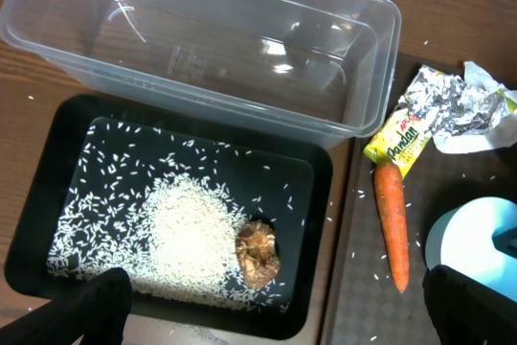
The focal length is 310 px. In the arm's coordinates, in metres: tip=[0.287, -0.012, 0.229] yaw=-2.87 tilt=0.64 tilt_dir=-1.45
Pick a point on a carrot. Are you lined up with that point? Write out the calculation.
Carrot: at (388, 177)
Going straight down, the gripper lands at: (253, 244)
Gap right in the picture ≈ 0.136 m
Gap up in the picture ≈ 0.069 m
Picture right, in the arm's axes = (cos(yaw), sin(yaw)) = (cos(-2.87), sin(-2.87)) = (-0.963, -0.268)
Picture up, in the arm's axes = (-sin(yaw), cos(yaw)) = (0.268, -0.963)
Move = gap right × picture right + gap up × picture up = 0.136 × (-0.963, -0.268) + 0.069 × (0.268, -0.963) = (-0.112, -0.103) m
New position = tip + move = (0.287, -0.012) + (-0.112, -0.103) = (0.175, -0.115) m
Length of the move = √((-0.112)² + (-0.103)²) = 0.152 m
Lined up (within 0.02 m)? 0.152 ≥ 0.02, so no
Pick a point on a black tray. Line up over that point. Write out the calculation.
Black tray: at (299, 162)
Going straight down, the gripper lands at: (253, 244)
Gap right in the picture ≈ 0.048 m
Gap up in the picture ≈ 0.087 m
Picture right, in the arm's axes = (cos(yaw), sin(yaw)) = (cos(-2.87), sin(-2.87)) = (-0.963, -0.268)
Picture up, in the arm's axes = (-sin(yaw), cos(yaw)) = (0.268, -0.963)
Move = gap right × picture right + gap up × picture up = 0.048 × (-0.963, -0.268) + 0.087 × (0.268, -0.963) = (-0.023, -0.097) m
New position = tip + move = (0.287, -0.012) + (-0.023, -0.097) = (0.264, -0.109) m
Length of the move = √((-0.023)² + (-0.097)²) = 0.100 m
Lined up before moving (within 0.02 m)? 0.100 ≥ 0.02, so no
